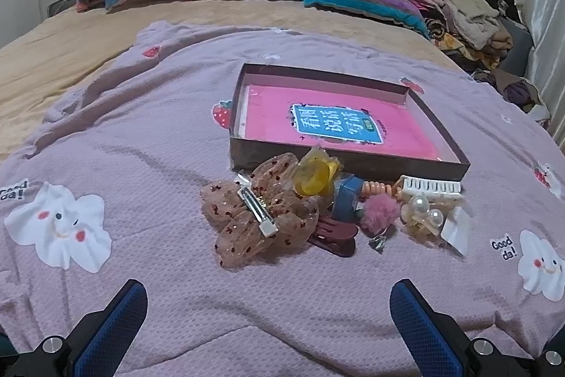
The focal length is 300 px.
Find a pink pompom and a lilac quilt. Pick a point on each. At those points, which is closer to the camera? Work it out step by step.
Pink pompom: pixel (380, 209), depth ≈ 26.8 cm
Lilac quilt: pixel (284, 355), depth ≈ 19.6 cm
Depths: 19.6 < 26.8
Closer to the camera: lilac quilt
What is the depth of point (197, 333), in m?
0.201
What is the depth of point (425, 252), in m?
0.267
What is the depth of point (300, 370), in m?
0.194
